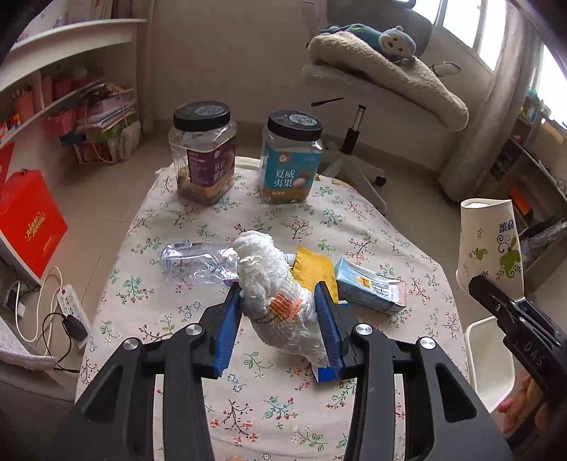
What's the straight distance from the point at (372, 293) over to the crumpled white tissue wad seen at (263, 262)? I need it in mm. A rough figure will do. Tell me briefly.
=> Estimated: 227 mm.
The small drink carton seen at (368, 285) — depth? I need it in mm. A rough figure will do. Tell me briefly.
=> Somewhere near 291 mm.
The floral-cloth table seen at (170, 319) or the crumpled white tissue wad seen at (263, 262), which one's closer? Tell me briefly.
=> The nearer one is the crumpled white tissue wad.
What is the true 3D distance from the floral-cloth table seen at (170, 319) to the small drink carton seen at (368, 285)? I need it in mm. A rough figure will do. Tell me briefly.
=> The distance is about 274 mm.
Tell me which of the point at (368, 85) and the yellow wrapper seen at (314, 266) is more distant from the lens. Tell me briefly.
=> The point at (368, 85) is further away.
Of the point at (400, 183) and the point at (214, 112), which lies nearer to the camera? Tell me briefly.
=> The point at (214, 112) is closest.
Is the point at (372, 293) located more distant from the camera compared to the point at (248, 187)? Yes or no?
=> No
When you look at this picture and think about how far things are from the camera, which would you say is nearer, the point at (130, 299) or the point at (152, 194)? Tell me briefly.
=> The point at (130, 299) is closer to the camera.
